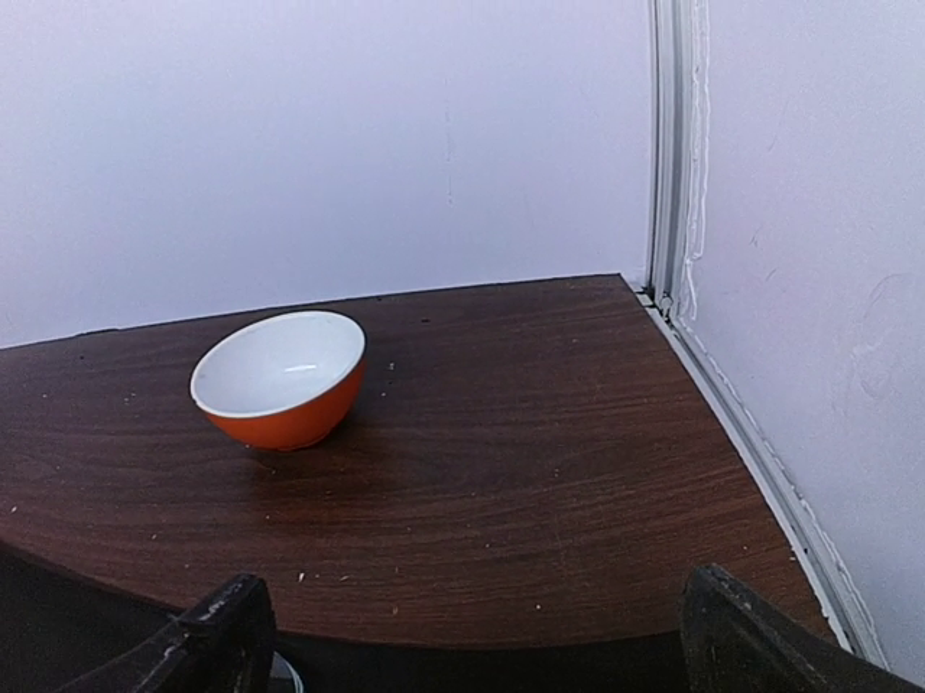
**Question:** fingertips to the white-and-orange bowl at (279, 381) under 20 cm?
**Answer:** Nope

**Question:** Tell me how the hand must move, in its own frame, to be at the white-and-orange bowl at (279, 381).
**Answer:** 13.4 cm left; 6.7 cm down; 22.6 cm forward

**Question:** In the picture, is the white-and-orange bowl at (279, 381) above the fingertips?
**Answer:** Yep

